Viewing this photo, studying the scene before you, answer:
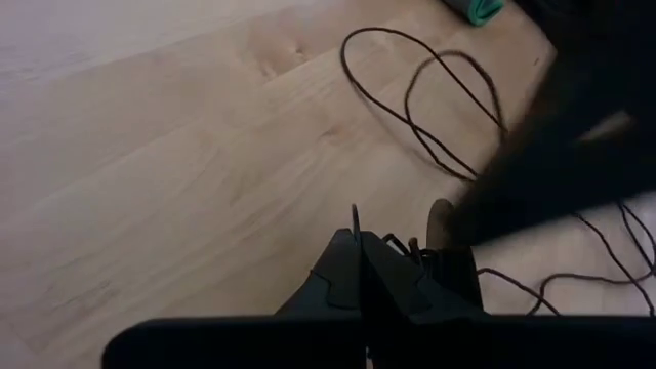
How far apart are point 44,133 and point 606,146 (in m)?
0.18

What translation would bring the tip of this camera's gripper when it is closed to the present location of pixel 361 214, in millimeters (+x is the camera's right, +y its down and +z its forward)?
(6, -4, 67)

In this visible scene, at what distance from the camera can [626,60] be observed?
0.07 m

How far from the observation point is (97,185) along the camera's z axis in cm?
12.7

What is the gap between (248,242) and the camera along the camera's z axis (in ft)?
0.47

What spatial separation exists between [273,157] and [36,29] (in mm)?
116

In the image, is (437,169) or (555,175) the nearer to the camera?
(555,175)

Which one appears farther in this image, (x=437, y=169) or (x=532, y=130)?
(x=437, y=169)

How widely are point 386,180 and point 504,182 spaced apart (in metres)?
0.12

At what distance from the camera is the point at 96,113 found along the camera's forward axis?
13.9 centimetres

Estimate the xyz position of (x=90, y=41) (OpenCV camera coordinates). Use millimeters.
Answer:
(-111, -68, 152)

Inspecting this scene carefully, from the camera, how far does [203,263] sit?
131 mm

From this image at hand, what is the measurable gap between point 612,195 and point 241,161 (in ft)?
0.45

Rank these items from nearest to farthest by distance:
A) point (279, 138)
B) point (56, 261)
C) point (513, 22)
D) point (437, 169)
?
point (56, 261)
point (279, 138)
point (437, 169)
point (513, 22)

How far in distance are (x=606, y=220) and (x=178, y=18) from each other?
373mm

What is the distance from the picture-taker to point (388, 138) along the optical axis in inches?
8.44

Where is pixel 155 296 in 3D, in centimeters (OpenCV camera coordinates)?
(-6.3, 4.0, 11.9)

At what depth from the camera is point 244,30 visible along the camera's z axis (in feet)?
0.66

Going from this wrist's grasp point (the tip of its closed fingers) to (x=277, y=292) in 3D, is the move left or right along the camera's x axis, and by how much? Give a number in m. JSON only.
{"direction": "left", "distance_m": 0.032}

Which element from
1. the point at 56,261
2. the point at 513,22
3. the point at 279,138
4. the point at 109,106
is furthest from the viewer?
the point at 513,22

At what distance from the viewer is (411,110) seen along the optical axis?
0.24 m

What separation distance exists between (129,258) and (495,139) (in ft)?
0.88

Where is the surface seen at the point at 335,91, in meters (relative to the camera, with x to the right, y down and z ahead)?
(0.003, -0.061, 0.212)

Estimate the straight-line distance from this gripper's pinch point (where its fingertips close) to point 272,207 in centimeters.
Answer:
6.0

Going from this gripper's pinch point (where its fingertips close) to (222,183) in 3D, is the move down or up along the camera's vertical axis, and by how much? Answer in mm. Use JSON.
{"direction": "up", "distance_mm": 21}

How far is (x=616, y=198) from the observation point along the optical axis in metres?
0.07

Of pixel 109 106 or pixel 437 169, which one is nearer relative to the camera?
pixel 109 106
